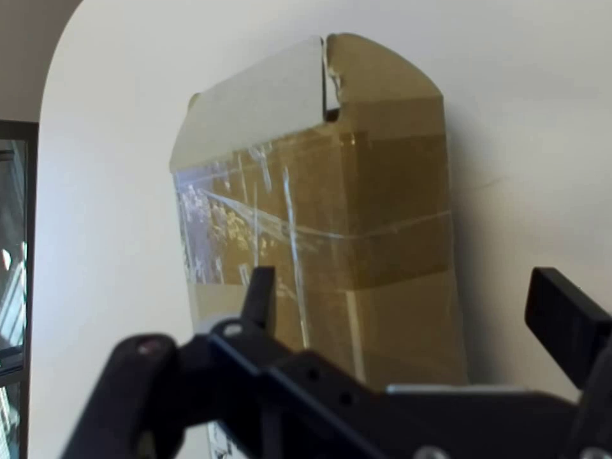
(1) From where this photo was taken, how far away is the dark slit located at (x=333, y=115)? No need to be exact. Tell me briefly.
Solution: Around 17 cm.
(2) Q: distance between the dark slit located at (x=333, y=115) and the tape located at (x=284, y=191)? No need to be exact. Answer in a sentence.
Solution: My estimate is 3 cm.
(3) Say how far the surface at (x=526, y=429) is from the surface at (x=23, y=197). No need to be exact. Tell me briefly.
Solution: About 288 cm apart.
